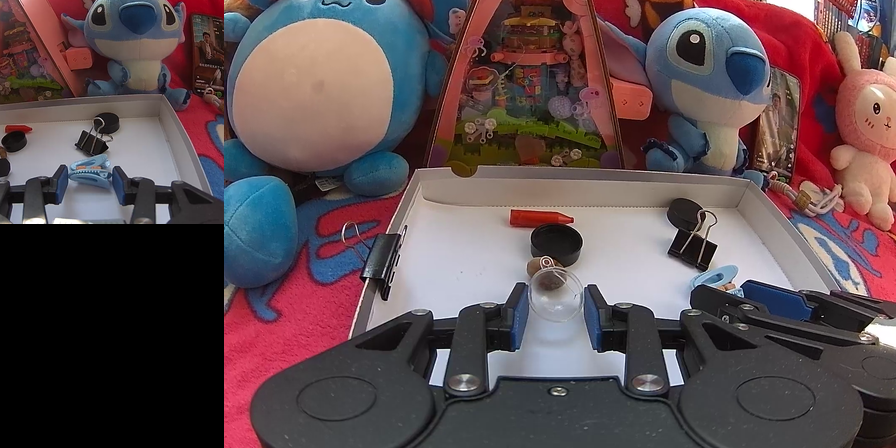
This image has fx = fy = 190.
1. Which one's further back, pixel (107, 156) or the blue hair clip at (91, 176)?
Pixel (107, 156) is deeper.
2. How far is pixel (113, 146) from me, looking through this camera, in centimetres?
It's 20.6 centimetres away.
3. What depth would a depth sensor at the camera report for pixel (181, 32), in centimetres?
Looks like 25.1 centimetres.
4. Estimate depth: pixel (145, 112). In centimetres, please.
The depth is 24.7 centimetres.
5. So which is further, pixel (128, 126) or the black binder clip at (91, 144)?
Pixel (128, 126) is the more distant one.
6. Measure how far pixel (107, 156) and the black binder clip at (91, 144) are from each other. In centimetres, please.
My estimate is 2.1 centimetres.
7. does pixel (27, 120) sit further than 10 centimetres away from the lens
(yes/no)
yes
